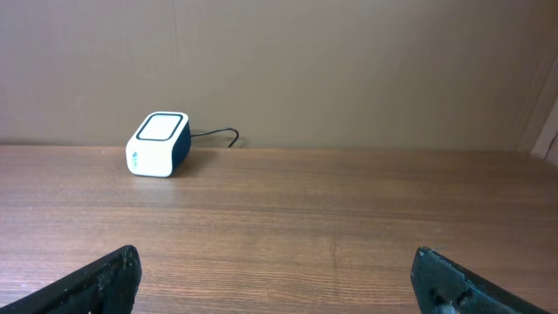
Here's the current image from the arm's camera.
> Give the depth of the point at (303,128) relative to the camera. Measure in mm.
about 627 millimeters
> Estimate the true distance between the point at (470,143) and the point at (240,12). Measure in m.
about 0.563 meters
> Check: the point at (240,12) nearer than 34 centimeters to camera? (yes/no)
no
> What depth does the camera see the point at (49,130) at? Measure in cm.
about 65.9 centimeters
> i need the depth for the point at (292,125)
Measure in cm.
about 62.6 centimeters
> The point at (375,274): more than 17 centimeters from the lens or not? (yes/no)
yes
